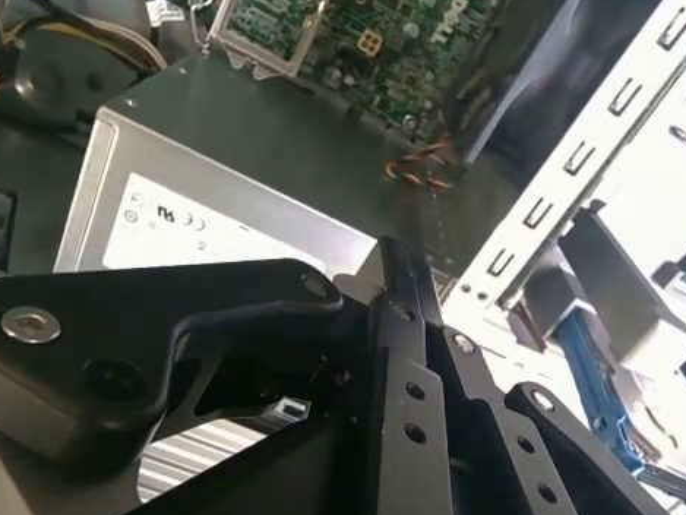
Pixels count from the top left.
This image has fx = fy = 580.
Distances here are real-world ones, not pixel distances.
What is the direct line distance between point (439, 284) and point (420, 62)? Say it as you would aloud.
Fifteen centimetres
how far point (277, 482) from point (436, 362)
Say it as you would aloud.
Five centimetres
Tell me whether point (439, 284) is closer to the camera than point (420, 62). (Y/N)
Y
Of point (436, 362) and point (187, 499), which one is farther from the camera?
Point (436, 362)
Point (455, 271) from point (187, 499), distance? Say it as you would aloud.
Sixteen centimetres
